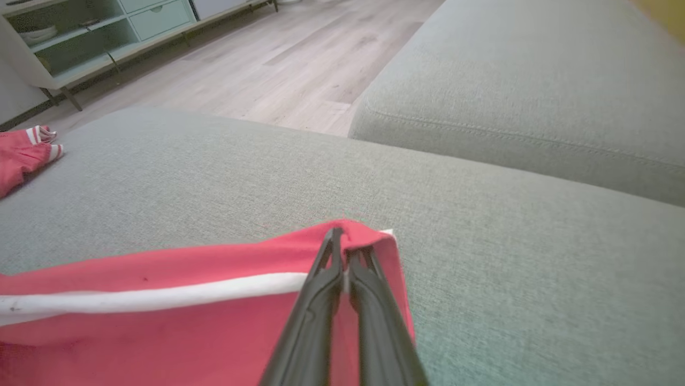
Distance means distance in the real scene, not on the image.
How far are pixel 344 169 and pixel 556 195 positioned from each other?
0.592ft

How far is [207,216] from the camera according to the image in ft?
0.710

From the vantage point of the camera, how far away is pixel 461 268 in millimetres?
165

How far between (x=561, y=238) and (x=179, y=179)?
1.071 ft

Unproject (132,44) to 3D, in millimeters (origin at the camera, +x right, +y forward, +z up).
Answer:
(-1321, 1582, 1064)

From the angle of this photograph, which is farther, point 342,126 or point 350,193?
point 342,126

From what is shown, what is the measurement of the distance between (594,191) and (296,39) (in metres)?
2.070

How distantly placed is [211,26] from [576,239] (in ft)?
9.993

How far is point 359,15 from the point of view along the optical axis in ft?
6.876

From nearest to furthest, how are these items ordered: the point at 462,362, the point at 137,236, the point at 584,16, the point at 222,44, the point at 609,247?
1. the point at 462,362
2. the point at 609,247
3. the point at 137,236
4. the point at 584,16
5. the point at 222,44

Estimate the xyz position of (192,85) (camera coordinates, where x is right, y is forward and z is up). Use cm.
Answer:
(-85.3, 146.6, 73.0)

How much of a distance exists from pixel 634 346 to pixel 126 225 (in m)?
0.354

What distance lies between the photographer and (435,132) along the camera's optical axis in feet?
1.219

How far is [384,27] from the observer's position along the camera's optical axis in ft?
5.937

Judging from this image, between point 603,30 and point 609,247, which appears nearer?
point 609,247

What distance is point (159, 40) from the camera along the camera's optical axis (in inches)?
65.47

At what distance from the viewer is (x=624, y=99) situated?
1.058 feet

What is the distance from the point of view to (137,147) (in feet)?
1.049

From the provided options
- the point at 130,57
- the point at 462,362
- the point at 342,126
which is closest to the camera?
the point at 462,362

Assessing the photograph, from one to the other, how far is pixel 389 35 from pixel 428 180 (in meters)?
1.863

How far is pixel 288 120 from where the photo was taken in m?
1.089

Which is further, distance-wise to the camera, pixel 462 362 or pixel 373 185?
pixel 373 185

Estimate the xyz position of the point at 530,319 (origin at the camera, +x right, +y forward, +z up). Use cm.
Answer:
(10.2, 14.1, -5.7)
